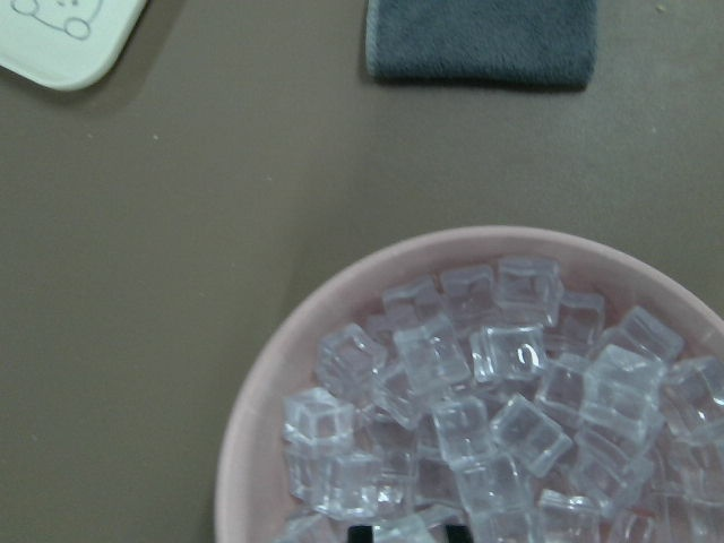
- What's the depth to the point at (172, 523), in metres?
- 0.288 m.
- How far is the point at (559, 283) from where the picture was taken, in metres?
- Looks like 0.209 m.
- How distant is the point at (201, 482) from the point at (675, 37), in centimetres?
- Looks like 35.5 cm.
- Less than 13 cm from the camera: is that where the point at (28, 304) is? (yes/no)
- No
